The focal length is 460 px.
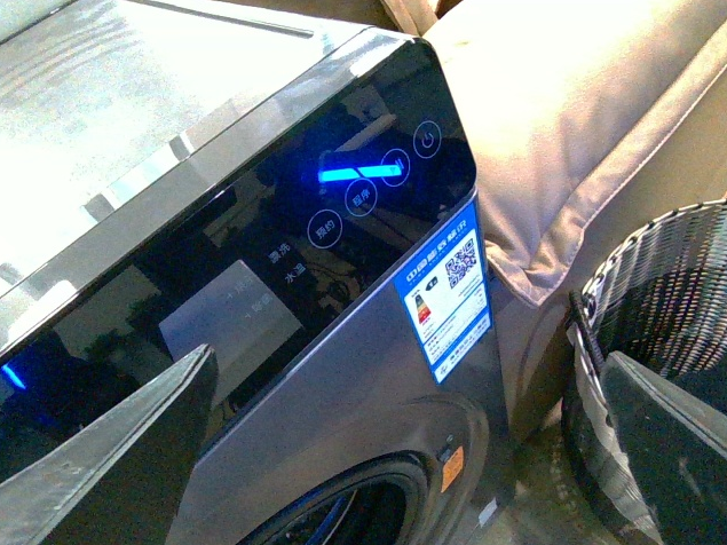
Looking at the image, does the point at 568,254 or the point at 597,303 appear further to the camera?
the point at 597,303

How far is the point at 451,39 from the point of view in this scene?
47.2 cm

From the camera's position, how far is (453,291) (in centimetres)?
29.9

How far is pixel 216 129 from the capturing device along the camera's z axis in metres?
0.20

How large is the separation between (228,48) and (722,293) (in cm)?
76.0

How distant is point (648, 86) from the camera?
40.2 cm

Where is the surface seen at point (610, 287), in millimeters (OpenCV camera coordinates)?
(331, 21, 609)

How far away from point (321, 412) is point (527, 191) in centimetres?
22.5

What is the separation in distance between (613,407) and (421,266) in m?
0.17

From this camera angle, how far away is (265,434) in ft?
0.78

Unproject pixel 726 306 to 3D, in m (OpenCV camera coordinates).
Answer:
(0.551, 0.051, 0.687)

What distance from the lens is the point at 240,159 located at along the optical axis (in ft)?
0.59

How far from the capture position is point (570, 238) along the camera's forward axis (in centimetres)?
36.4

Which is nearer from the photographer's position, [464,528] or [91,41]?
[91,41]

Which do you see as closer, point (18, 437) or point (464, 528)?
point (18, 437)

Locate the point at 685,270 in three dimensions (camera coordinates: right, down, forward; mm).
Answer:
(474, -2, 668)

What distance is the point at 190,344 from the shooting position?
18.8 cm

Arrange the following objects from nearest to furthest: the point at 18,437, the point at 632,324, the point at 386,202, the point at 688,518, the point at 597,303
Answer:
1. the point at 688,518
2. the point at 18,437
3. the point at 386,202
4. the point at 597,303
5. the point at 632,324

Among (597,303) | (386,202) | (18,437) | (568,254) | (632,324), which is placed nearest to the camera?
(18,437)

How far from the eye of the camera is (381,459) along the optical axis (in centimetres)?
36.8

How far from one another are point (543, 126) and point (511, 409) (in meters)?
0.37

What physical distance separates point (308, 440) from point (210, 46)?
0.806ft

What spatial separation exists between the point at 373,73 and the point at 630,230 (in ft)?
1.61
